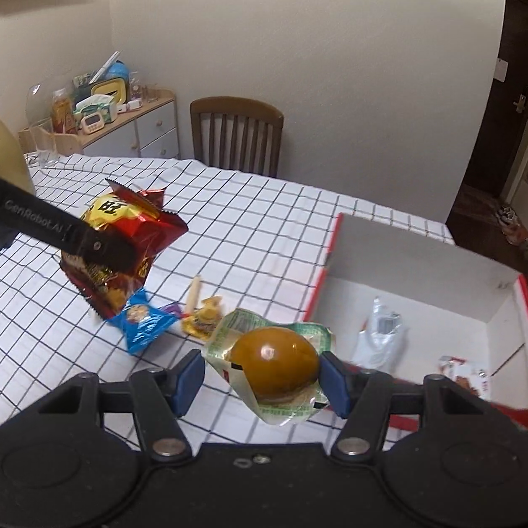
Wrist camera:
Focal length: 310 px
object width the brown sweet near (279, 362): 3.0 cm.
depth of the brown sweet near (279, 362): 12.2 cm.
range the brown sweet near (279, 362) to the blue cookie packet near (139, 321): 26.4 cm.
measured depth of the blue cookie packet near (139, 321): 34.0 cm.
